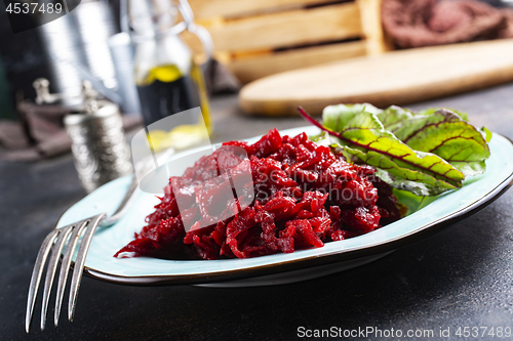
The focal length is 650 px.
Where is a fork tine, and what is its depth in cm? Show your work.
Location: (67, 266)
Edge pixels: (53, 323), (79, 221)
Size in the image = √((79 - 53)² + (323 - 221)²) = 105 px
Actual size ≈ 5.0 cm
Distance = focal length × actual size / size in the image = 650 × 5.0 / 105 = 31.0 cm
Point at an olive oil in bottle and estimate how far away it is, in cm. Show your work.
Location: (173, 101)
Edge pixels: (165, 66), (185, 146)
Size in the image = √((185 - 165)² + (146 - 66)²) = 82 px
Actual size ≈ 7.2 cm
Distance = focal length × actual size / size in the image = 650 × 7.2 / 82 = 57.1 cm
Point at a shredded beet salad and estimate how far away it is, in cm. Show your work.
Location: (273, 207)
Edge pixels: (117, 252), (386, 184)
Size in the image = √((386 - 117)² + (252 - 184)²) = 277 px
Actual size ≈ 13.6 cm
Distance = focal length × actual size / size in the image = 650 × 13.6 / 277 = 31.9 cm
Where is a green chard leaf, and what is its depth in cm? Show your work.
Location: (390, 154)
Edge pixels: (300, 109), (454, 188)
Size in the image = √((454 - 300)² + (188 - 109)²) = 173 px
Actual size ≈ 9.3 cm
Distance = focal length × actual size / size in the image = 650 × 9.3 / 173 = 34.9 cm
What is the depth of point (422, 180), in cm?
33.0
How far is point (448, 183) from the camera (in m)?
0.322
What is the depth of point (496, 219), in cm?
34.0
